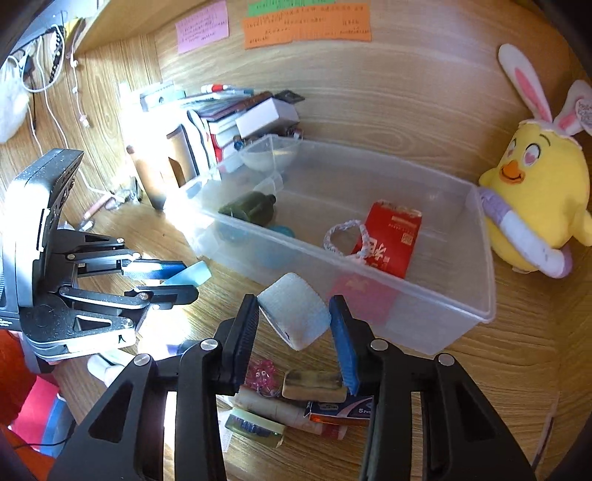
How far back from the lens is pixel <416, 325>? Approximately 12.3 centimeters.
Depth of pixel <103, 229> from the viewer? 30.4 centimeters or so.
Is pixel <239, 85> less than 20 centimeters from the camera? no
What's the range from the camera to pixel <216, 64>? 31.5 centimeters.
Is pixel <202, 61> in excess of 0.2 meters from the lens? yes
